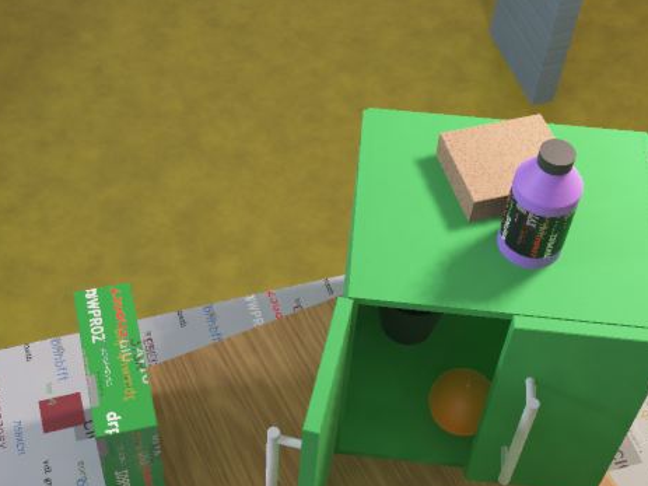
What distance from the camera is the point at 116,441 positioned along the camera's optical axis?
3.285 feet

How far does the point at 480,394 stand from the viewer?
3.938 feet

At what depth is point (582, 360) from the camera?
1.019m

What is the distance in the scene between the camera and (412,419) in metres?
1.250

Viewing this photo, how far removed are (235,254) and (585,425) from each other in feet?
4.071

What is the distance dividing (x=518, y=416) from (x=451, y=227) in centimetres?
20.0

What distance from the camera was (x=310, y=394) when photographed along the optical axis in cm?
127.2

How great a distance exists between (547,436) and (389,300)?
24.9 cm

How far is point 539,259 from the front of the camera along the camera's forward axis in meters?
1.018

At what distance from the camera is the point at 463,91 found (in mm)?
2576

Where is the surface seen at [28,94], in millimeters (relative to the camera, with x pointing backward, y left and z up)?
(-2504, 664, 334)

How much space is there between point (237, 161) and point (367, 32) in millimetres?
511

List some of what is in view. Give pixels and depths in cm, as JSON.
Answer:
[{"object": "bottle", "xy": [540, 206], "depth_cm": 96.2}, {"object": "box", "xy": [122, 409], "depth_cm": 100.4}]

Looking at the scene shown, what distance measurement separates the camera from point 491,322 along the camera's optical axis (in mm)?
1333

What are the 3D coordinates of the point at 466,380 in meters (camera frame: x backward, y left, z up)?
(-1.207, -0.149, -0.144)
